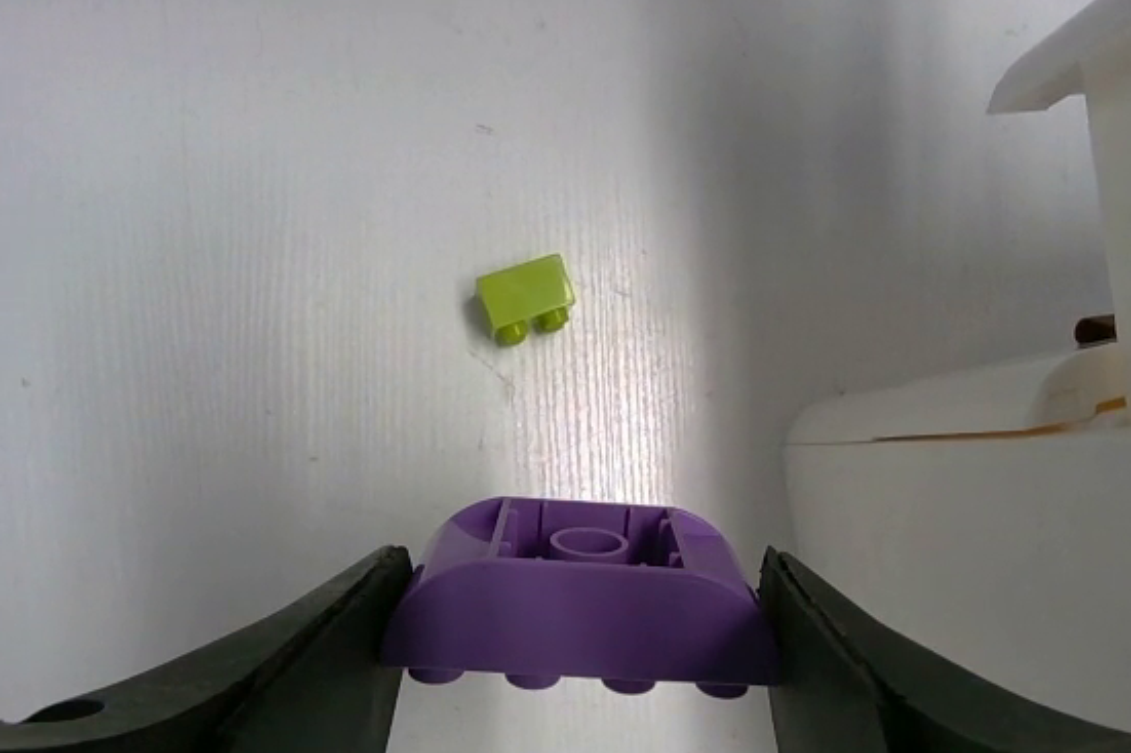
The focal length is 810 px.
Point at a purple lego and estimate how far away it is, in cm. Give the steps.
Location: (536, 591)
Endpoints: (409, 588), (756, 603)
Size in pixels = √((756 - 409)² + (603 - 588)²) = 347 px
Actual size ≈ 5.3 cm
Depth = focal length × actual size / size in pixels = 810 × 5.3 / 347 = 12.4 cm
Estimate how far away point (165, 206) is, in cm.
29.1
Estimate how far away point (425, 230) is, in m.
0.31
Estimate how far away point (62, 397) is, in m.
0.29
